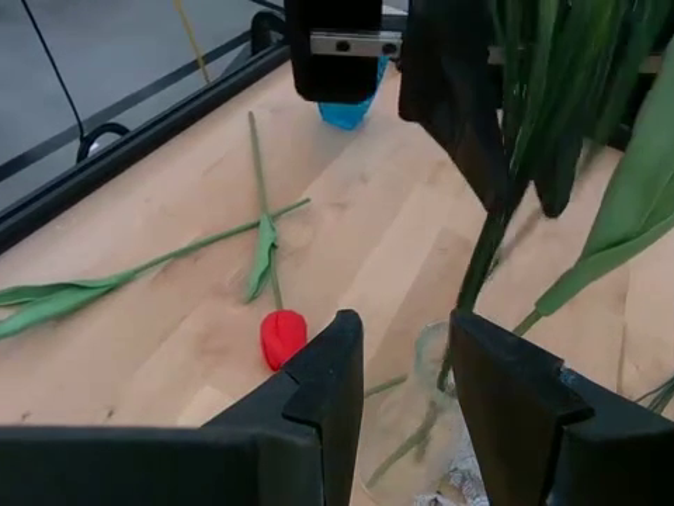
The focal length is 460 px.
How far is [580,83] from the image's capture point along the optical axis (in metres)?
0.14

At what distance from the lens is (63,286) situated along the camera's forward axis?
0.36m

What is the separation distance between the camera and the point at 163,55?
231.0 centimetres

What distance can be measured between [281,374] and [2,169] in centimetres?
201.8

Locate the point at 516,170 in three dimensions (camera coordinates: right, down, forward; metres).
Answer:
(0.061, -0.028, 0.152)

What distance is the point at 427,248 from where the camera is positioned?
441 mm

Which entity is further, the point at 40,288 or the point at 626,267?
the point at 626,267

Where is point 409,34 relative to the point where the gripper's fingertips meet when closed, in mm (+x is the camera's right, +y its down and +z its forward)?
(12, -105, 67)

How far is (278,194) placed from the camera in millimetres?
465

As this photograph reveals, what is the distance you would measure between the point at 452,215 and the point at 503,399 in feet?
1.37

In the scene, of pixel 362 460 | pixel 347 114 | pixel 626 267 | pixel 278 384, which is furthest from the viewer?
pixel 347 114

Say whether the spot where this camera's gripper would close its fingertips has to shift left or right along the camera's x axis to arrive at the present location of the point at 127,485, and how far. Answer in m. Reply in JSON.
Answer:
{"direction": "left", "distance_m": 0.033}

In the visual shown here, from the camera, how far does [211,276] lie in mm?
390

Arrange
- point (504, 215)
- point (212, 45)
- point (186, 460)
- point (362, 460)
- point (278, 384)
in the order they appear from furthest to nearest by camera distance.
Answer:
point (212, 45)
point (362, 460)
point (504, 215)
point (278, 384)
point (186, 460)

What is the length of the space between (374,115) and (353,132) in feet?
0.16

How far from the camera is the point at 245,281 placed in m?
0.39

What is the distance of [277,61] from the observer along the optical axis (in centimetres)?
63.1

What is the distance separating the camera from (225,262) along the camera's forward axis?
0.40 m

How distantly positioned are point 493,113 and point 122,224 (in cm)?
35.7

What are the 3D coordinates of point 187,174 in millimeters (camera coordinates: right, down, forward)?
(-150, -78, 467)

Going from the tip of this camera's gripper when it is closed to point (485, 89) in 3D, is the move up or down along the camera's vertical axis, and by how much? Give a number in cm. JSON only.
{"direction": "up", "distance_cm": 7.9}

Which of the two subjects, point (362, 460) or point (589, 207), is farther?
point (589, 207)

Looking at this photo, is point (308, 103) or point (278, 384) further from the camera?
point (308, 103)

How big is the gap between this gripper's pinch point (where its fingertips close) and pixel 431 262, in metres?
0.33

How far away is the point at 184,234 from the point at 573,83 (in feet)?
1.15

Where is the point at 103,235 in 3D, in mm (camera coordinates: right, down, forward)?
(-203, -15, 405)

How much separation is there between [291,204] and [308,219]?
2.6cm
